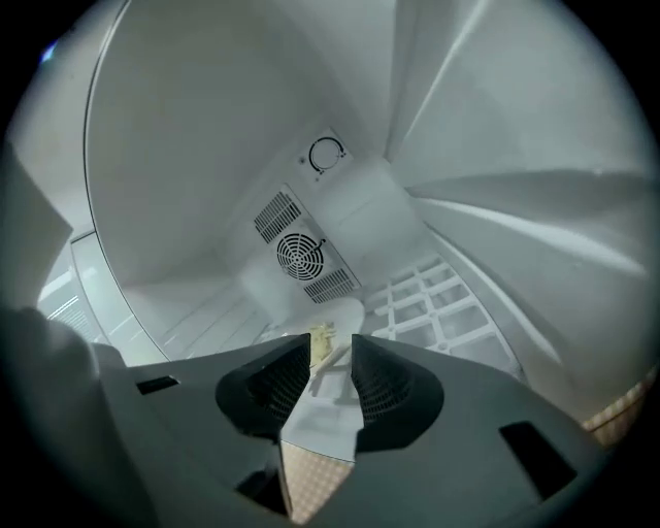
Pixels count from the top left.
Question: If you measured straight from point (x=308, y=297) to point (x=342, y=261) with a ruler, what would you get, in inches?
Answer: 4.0

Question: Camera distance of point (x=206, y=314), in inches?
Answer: 9.1

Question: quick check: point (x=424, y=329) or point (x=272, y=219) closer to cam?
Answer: point (x=424, y=329)

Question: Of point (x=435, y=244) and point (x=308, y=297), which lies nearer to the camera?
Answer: point (x=435, y=244)

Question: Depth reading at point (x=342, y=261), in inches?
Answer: 9.1

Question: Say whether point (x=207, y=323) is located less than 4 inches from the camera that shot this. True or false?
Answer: False

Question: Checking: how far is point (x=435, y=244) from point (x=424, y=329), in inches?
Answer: 4.1

